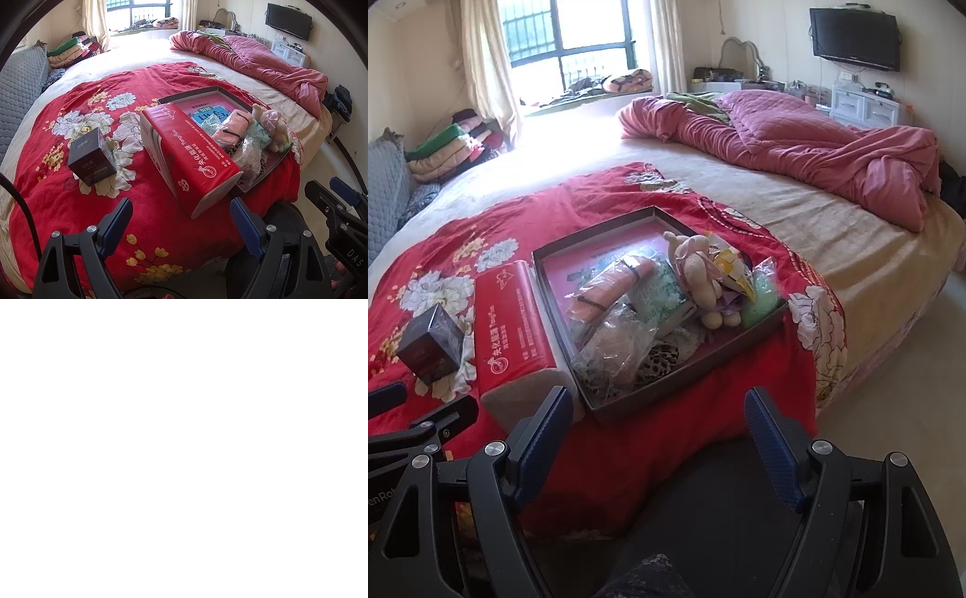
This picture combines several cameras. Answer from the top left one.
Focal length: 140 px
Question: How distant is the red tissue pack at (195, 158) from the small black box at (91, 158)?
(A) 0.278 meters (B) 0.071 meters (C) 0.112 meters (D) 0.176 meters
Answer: (D)

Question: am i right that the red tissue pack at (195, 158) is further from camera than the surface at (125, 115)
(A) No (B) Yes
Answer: (A)

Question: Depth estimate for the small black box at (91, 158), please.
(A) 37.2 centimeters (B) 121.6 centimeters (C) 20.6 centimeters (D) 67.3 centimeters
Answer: (C)

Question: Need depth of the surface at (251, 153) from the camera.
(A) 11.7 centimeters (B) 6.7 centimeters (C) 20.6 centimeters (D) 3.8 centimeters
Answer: (C)

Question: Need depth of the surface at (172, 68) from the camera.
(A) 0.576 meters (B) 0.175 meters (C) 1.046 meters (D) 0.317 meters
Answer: (A)

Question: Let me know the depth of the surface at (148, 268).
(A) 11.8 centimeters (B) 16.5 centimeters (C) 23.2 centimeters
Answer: (B)

